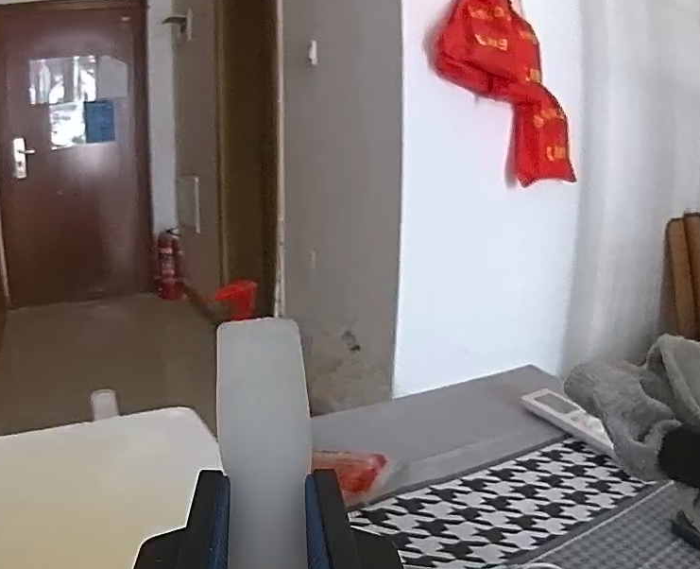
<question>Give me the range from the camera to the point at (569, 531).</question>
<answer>0.44 meters</answer>
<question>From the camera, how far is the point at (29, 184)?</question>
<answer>3.27 meters</answer>
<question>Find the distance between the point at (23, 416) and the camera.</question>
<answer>2.03 meters</answer>
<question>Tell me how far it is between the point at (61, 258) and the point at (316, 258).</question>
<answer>2.30 meters</answer>
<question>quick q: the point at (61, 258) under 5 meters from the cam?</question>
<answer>Yes</answer>
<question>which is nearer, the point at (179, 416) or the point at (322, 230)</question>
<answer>The point at (179, 416)</answer>
